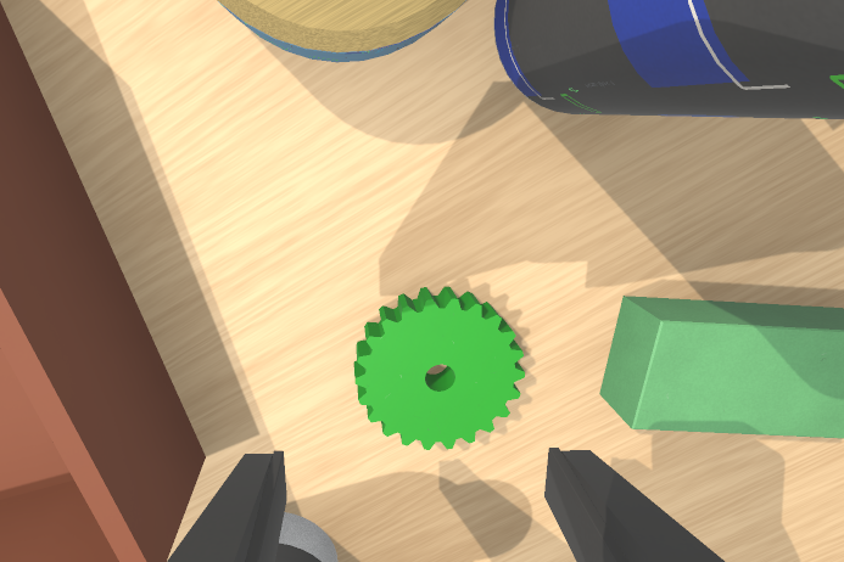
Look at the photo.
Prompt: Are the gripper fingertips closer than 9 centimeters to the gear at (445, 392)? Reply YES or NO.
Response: YES.

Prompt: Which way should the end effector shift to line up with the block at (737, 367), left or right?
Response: Right.

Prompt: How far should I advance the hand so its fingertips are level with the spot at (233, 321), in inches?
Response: ~2.8 inches.

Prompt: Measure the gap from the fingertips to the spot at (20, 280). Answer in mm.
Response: ~100 millimeters.

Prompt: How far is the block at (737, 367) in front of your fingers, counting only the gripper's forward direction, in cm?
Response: ~5.5 centimeters.

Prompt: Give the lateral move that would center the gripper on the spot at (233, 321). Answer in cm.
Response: 5.4 centimeters left.

